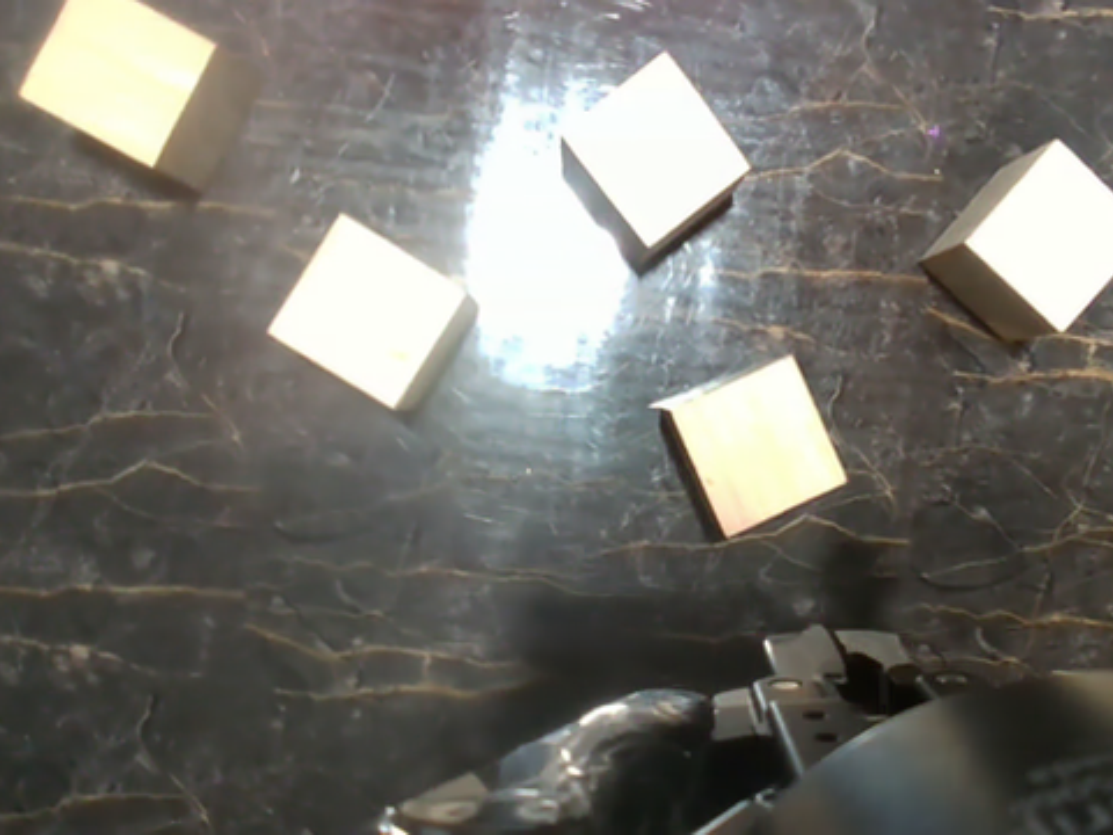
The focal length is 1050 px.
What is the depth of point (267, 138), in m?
0.404
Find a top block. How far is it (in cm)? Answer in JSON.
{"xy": [648, 142], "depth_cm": 36.9}
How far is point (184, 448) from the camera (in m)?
0.405
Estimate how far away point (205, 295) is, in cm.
40.4
